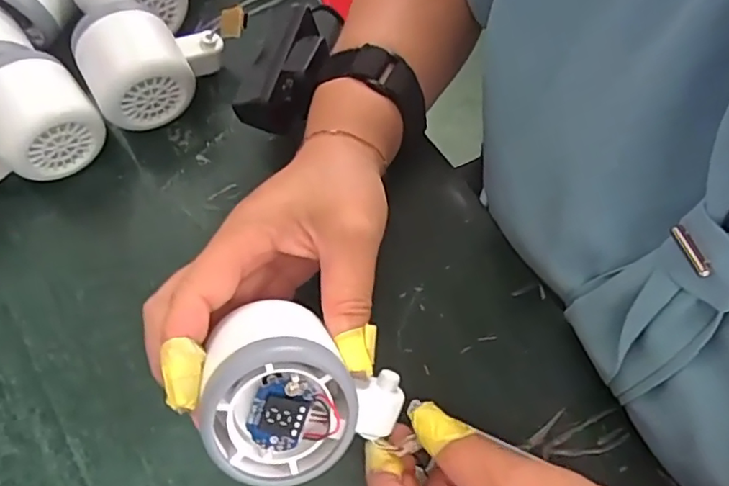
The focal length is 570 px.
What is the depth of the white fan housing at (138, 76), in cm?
35.3
